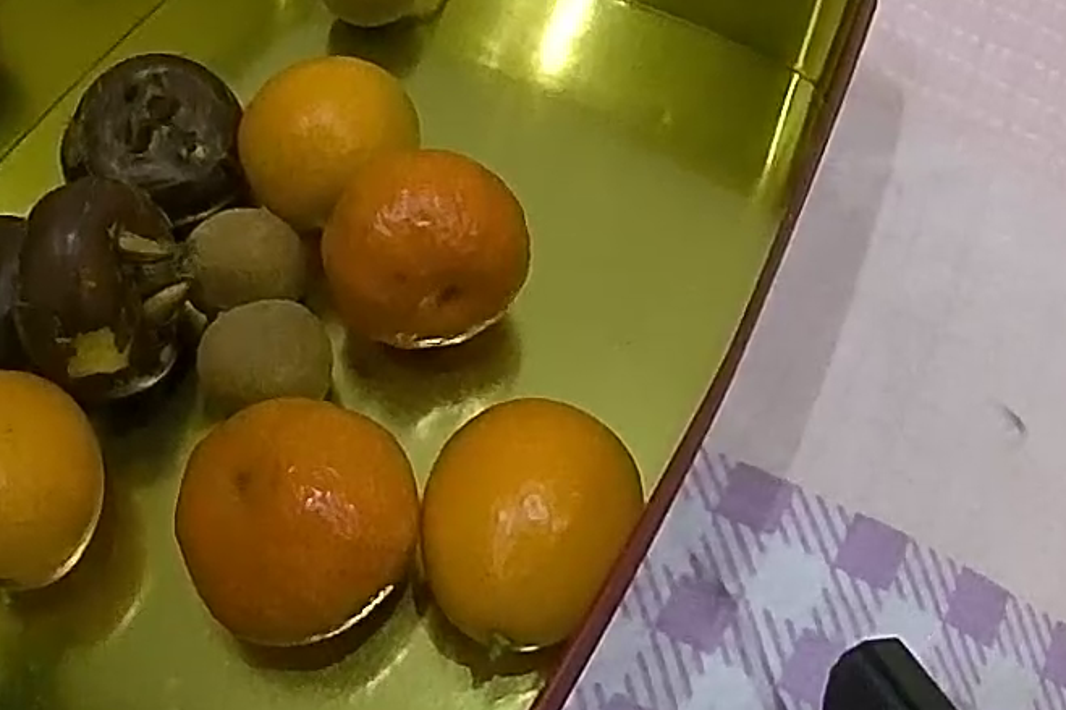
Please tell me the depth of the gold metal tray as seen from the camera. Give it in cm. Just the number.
24.1

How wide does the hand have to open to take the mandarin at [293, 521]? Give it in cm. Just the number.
3.8

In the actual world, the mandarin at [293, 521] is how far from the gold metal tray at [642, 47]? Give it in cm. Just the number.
16.0

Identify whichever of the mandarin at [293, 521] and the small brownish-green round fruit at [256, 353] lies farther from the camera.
small brownish-green round fruit

